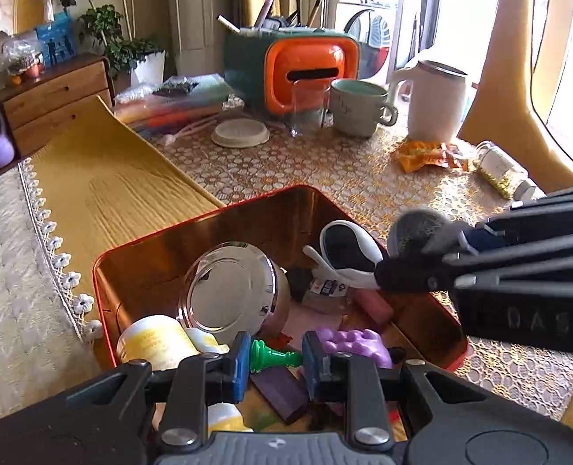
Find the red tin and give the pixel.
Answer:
[209, 223]

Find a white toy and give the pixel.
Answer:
[345,249]

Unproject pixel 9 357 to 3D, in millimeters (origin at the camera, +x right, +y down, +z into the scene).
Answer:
(-237, 101, 192)

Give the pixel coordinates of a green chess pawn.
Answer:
(274,358)

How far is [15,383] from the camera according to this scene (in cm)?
17.6

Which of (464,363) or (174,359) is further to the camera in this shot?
(464,363)

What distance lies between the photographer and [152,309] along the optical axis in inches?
9.37

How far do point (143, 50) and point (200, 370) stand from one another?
1.658 meters

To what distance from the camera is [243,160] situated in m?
0.424

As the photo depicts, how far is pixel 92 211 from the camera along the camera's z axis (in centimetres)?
33.6

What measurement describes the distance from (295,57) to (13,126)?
1.352 meters

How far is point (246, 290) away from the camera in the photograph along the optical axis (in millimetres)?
197

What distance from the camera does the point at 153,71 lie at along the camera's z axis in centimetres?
141.3

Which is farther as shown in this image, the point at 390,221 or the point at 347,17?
the point at 347,17

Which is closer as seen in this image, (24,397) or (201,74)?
(24,397)

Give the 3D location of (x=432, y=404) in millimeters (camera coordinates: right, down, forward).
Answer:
(35, 40, 65)

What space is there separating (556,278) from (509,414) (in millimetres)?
37

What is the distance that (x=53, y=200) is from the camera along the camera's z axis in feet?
1.156

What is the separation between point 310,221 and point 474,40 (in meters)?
2.748

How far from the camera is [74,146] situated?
0.438 meters
